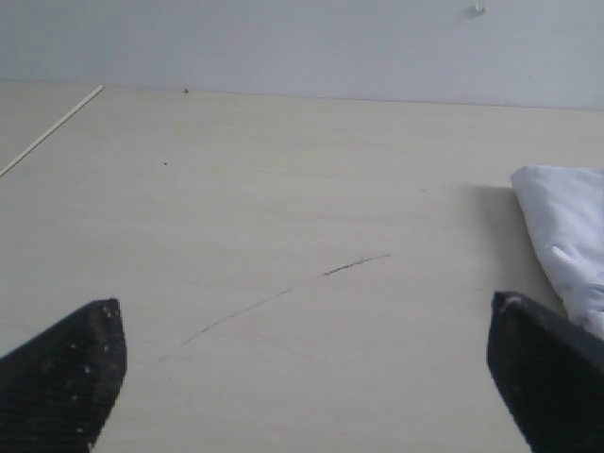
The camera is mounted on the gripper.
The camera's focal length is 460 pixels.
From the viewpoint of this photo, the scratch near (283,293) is 0.36 m away.
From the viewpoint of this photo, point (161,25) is 0.63 m away.
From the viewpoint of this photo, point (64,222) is 0.43 m away.
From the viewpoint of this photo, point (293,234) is 0.42 m away.
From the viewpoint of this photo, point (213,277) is 0.37 m away.
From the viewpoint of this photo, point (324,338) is 0.33 m away.
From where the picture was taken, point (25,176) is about 0.49 m away.
